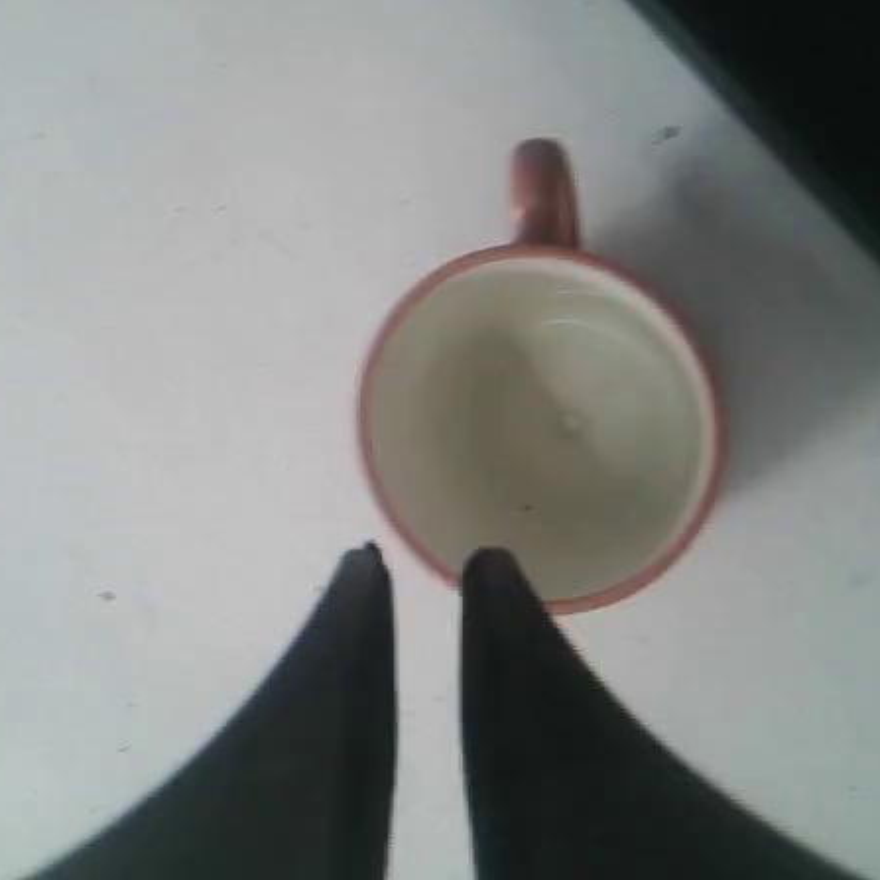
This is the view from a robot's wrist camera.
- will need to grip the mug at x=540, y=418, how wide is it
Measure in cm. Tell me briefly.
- Looks like 7.8 centimeters.
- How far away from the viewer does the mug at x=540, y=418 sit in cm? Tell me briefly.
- Close to 26.3 centimeters.
